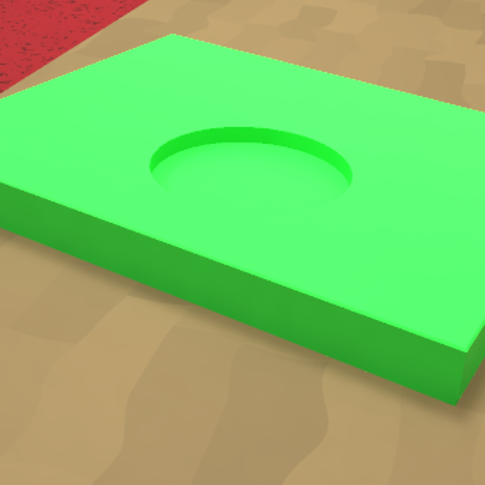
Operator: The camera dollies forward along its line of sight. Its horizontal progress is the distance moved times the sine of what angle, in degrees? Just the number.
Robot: 60
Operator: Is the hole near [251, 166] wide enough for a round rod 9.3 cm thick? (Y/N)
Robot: N
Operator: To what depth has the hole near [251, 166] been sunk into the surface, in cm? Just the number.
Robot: 0.5
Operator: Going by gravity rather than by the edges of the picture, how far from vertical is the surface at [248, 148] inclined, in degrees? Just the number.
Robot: 88
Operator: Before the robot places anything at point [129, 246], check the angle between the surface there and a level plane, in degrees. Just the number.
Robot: 90
